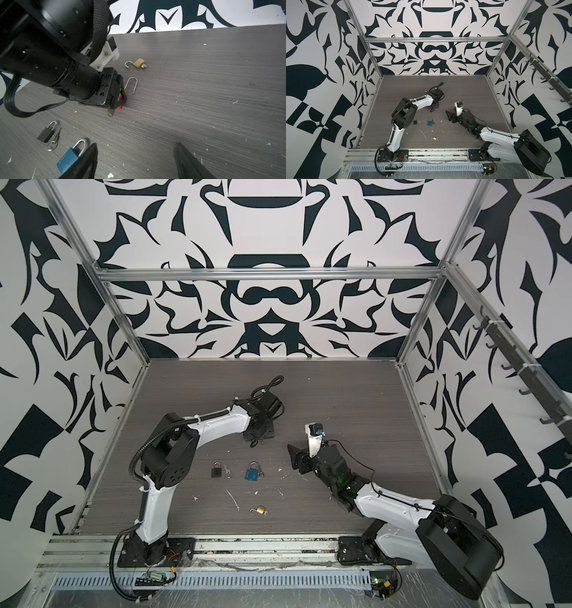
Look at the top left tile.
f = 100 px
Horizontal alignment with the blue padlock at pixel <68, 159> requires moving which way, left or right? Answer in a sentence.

Relative to the end effector, the blue padlock at pixel <68, 159> falls on the left.

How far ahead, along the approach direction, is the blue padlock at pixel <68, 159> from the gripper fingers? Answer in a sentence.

The blue padlock at pixel <68, 159> lies ahead of the gripper tips, along the gripper axis, by 6.1 centimeters.

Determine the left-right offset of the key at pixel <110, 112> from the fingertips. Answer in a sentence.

The lateral move that lines the hand up with the key at pixel <110, 112> is 6.3 centimeters left.

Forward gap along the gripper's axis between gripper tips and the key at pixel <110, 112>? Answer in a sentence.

The forward offset of the key at pixel <110, 112> from the gripper's fingertips along the gripper's pointing direction is 14.4 centimeters.

